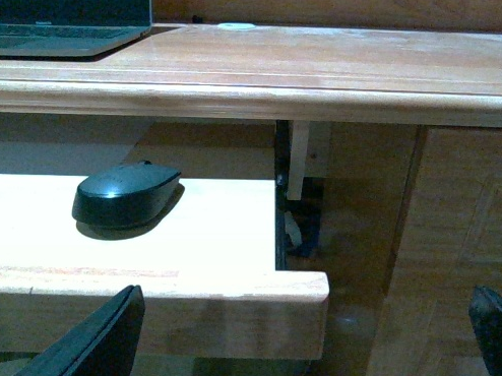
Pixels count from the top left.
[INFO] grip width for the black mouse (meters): 0.072
